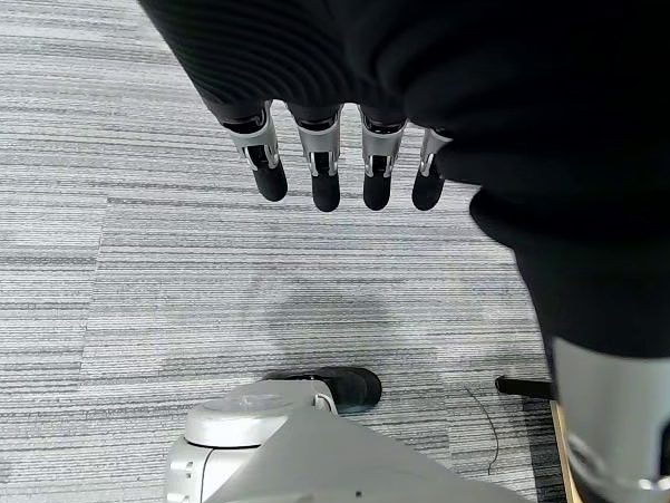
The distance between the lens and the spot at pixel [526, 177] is 6.2 cm.
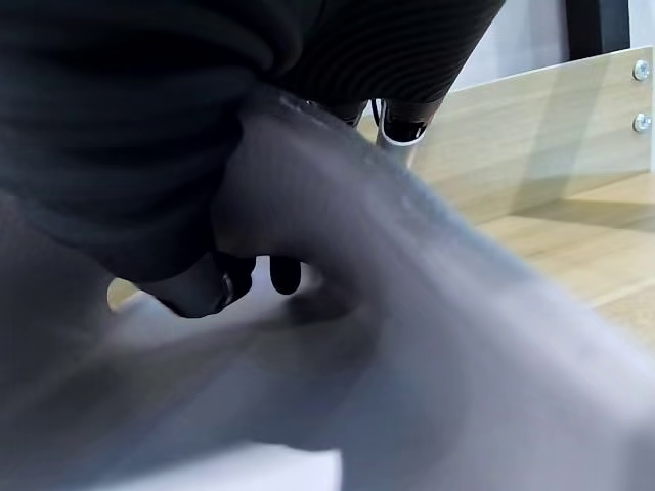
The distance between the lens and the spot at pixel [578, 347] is 7.3 cm.
